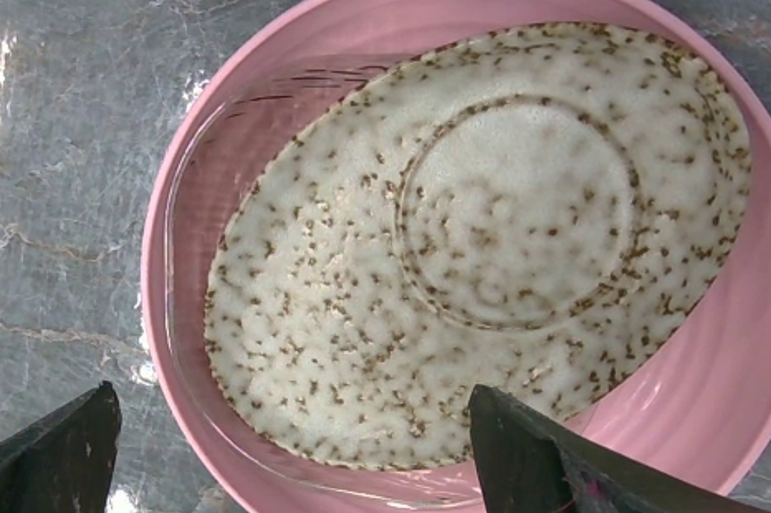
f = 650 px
Input: whats the distance to the large pink round plate at (768, 361) from the gripper fingers
Reply in plain English.
Output: About 13.9 cm from the large pink round plate at (768, 361).
